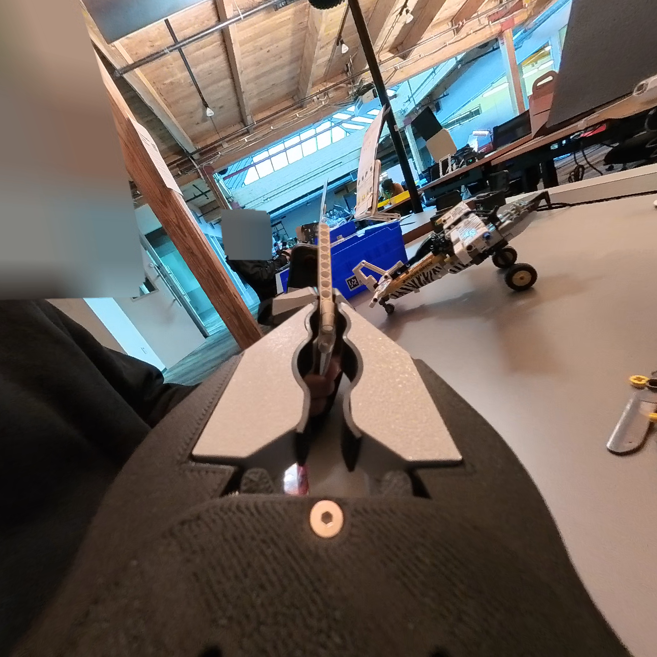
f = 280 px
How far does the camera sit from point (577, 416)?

16.6 centimetres or so.

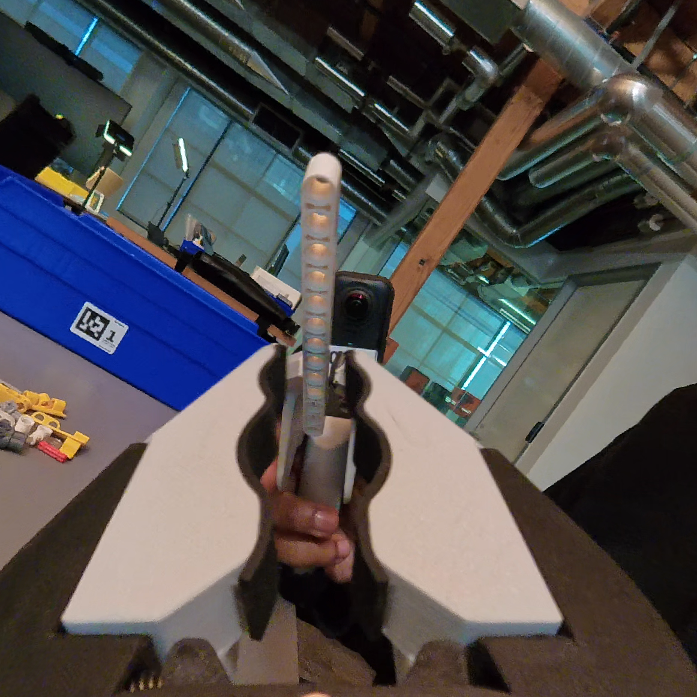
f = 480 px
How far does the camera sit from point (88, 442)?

28.5 centimetres or so.

